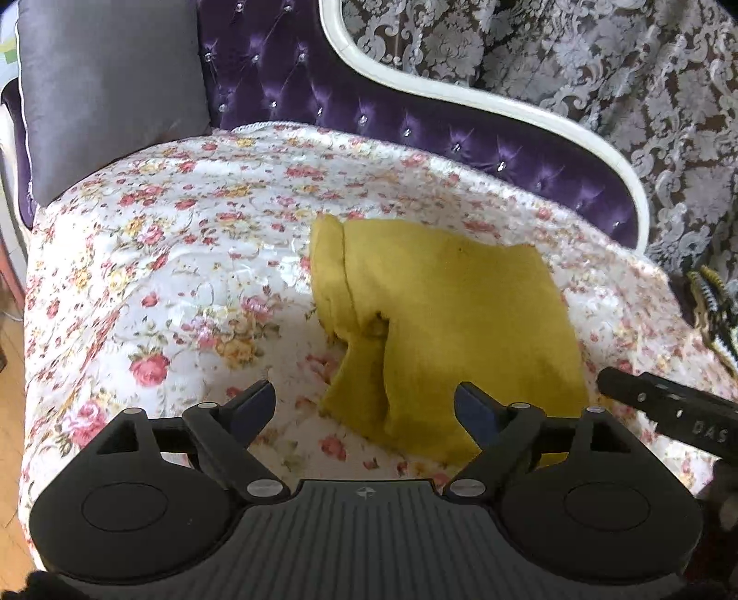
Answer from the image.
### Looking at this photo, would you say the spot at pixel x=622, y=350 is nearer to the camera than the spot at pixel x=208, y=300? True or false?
False

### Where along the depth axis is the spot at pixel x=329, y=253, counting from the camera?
~28.6 cm

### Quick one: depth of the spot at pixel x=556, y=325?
~27.0 cm

